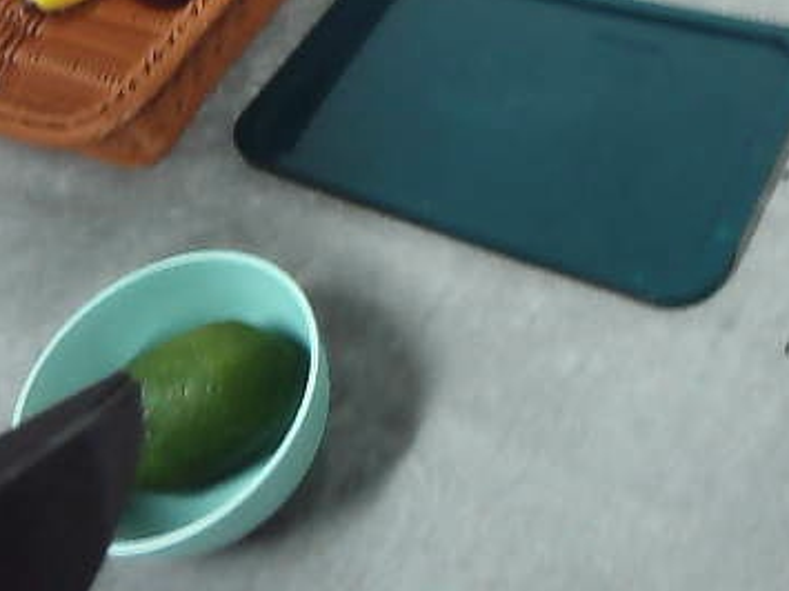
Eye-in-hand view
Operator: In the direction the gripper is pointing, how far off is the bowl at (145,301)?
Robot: about 26.4 centimetres
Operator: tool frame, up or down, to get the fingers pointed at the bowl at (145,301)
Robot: down
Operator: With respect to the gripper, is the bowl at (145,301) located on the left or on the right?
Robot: left
